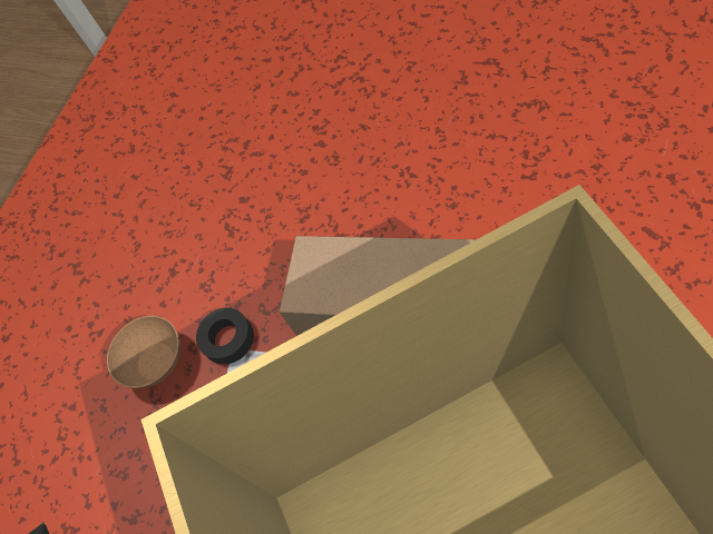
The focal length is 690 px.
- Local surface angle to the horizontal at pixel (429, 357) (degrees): 90
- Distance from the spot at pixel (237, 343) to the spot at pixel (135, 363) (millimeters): 126
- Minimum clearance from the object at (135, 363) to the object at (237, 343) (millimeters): 17
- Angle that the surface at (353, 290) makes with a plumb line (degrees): 90
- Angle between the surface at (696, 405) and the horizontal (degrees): 90
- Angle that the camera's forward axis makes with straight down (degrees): 31
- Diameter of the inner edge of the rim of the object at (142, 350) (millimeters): 80
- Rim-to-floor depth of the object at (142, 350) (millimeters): 31
